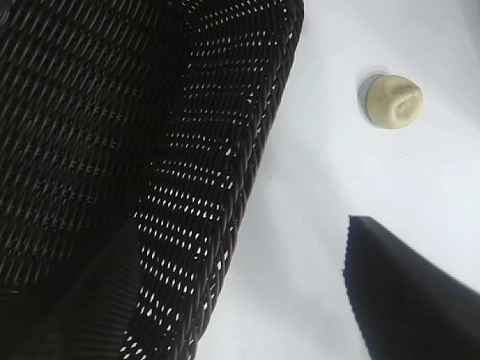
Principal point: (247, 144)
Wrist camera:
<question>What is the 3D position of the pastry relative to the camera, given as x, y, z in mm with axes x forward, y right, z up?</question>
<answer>420, 139, 42</answer>
